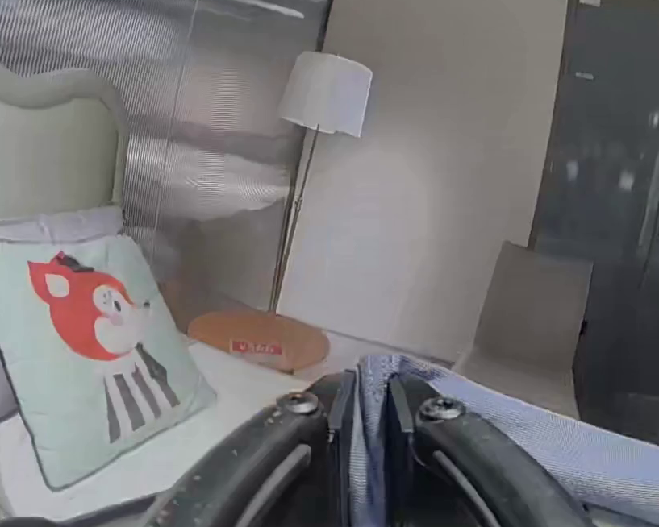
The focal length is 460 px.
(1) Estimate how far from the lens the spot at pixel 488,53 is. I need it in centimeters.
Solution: 221.3
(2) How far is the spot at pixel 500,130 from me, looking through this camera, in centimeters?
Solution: 227.3
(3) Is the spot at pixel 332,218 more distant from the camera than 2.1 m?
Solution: yes
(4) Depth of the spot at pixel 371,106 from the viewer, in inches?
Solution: 97.0
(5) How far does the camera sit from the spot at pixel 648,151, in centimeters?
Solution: 203.3
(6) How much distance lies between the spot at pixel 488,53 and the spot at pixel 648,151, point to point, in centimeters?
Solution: 105.6
